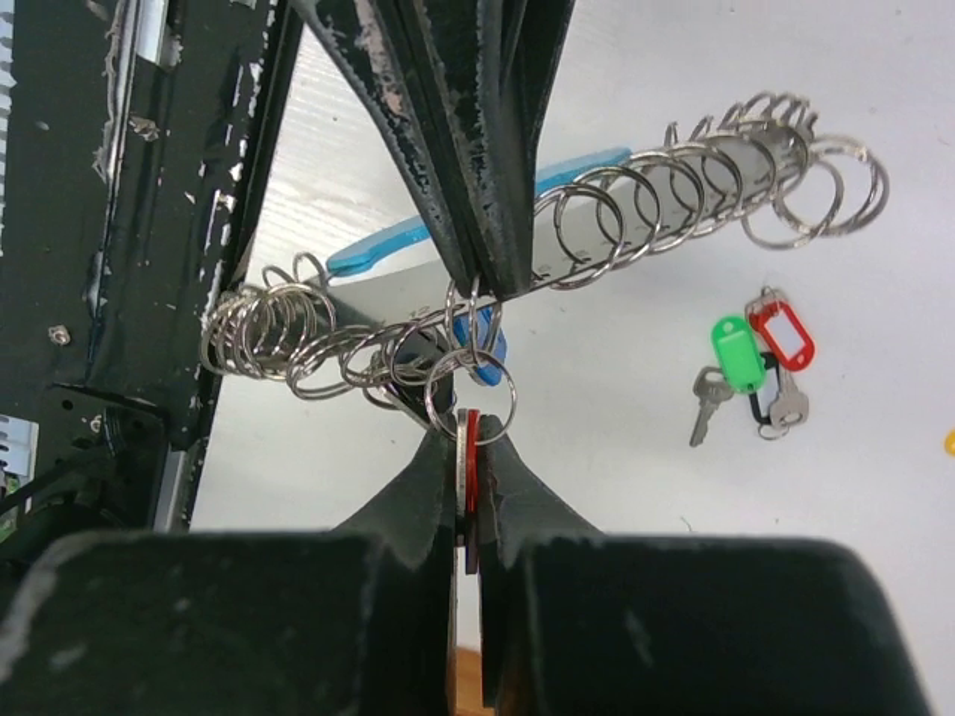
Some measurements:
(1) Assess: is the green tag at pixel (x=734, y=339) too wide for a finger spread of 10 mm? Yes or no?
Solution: Yes.
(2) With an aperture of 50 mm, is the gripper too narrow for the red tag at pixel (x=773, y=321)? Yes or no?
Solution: No.
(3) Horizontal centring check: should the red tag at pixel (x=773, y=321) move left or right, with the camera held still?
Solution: Left.
